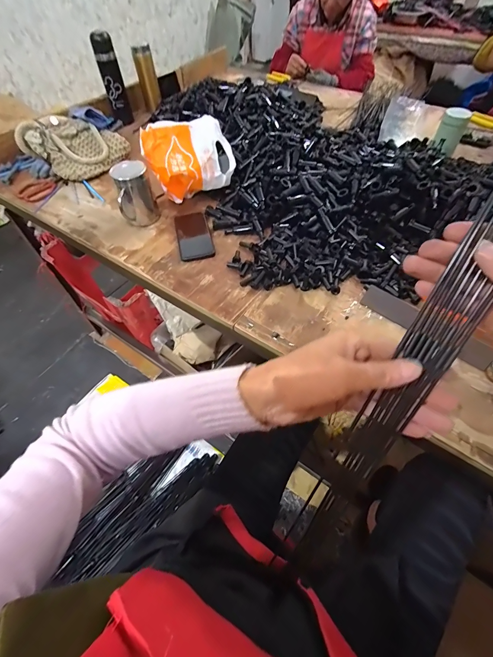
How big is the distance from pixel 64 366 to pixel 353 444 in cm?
122.9

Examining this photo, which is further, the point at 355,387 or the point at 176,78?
the point at 176,78

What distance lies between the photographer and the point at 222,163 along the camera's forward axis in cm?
73.4

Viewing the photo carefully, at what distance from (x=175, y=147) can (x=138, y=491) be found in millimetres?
1033

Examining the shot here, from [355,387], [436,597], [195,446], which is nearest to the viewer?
[355,387]

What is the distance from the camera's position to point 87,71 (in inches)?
79.42

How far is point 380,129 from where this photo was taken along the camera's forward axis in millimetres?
847

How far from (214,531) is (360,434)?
743 mm

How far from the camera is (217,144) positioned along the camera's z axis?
27.35 inches

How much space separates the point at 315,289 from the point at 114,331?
1002 mm

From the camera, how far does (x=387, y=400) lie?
0.25m

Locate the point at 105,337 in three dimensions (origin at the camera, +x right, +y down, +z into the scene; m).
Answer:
(-0.661, 0.042, 1.427)

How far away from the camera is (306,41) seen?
1.30 metres

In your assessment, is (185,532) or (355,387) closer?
(355,387)

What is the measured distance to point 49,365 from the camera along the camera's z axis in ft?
4.28

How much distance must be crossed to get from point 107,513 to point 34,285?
44.85 inches

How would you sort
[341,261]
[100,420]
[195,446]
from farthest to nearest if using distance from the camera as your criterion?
[195,446], [341,261], [100,420]

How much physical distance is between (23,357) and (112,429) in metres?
1.36

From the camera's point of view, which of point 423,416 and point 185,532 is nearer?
point 423,416

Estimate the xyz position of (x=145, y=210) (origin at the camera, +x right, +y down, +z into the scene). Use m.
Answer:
(-0.238, -0.278, 0.714)

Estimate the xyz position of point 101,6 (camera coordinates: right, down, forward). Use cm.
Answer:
(-93.1, -207.2, 195.6)

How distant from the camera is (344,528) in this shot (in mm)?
944

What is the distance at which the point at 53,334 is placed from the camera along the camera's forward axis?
4.610 ft
